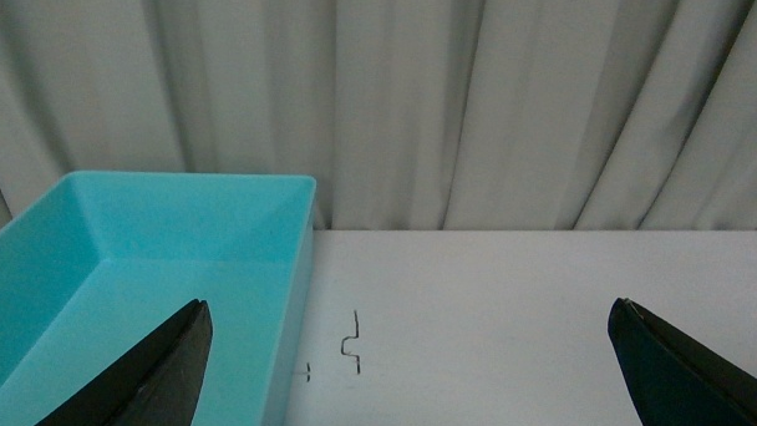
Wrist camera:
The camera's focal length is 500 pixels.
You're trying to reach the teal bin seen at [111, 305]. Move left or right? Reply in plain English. Aligning the TCP with the teal bin seen at [111, 305] requires a shift to the left.
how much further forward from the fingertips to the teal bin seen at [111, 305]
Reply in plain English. Looking down the gripper's axis, the fingertips are behind the teal bin seen at [111, 305] by 10.8 in.
